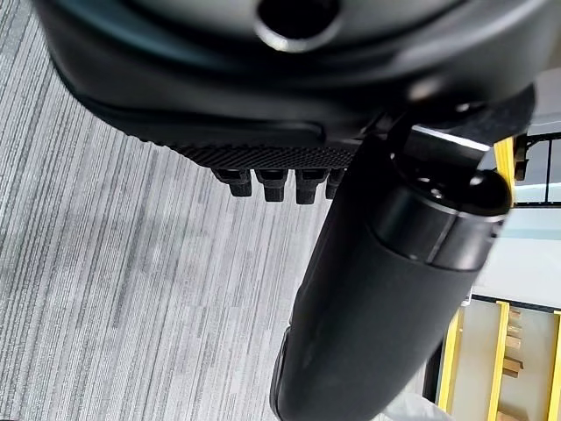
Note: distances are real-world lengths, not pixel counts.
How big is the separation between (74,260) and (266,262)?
550mm

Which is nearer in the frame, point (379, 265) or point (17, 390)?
point (379, 265)

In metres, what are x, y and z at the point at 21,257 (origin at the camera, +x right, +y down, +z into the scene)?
(-0.502, 0.059, 0.488)

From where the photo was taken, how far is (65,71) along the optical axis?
0.168 ft

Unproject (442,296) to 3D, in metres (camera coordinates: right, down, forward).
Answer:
(0.034, 0.016, 0.061)

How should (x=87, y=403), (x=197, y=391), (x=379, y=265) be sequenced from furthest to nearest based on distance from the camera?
1. (x=197, y=391)
2. (x=87, y=403)
3. (x=379, y=265)

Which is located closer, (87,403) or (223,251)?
(87,403)

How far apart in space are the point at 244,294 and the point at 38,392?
1.702ft

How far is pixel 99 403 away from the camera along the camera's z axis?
0.602 meters

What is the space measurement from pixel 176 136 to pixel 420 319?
75 millimetres

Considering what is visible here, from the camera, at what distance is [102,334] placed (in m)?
0.597

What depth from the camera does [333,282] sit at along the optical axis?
0.225ft

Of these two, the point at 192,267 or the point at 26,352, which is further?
the point at 192,267

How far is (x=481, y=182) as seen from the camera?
2.25 inches

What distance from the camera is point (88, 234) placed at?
1.848ft

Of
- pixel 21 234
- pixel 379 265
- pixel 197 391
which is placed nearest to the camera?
pixel 379 265

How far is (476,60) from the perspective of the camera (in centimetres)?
4.2

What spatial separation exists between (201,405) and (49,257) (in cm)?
58.8

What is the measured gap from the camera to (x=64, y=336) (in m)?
0.546

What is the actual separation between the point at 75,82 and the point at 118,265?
67.1 cm

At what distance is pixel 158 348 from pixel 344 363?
30.36 inches

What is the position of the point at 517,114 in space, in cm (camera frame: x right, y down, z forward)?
(4.2, -2.1, 4.9)

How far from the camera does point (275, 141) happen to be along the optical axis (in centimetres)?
6.5
